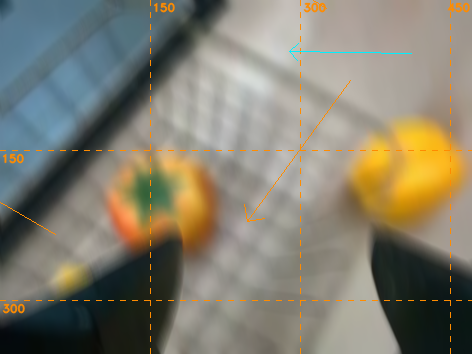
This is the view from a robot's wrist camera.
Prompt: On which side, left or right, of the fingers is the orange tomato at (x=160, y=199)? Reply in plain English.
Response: Left!

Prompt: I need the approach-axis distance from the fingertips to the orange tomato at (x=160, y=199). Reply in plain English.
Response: It's 14.1 cm.

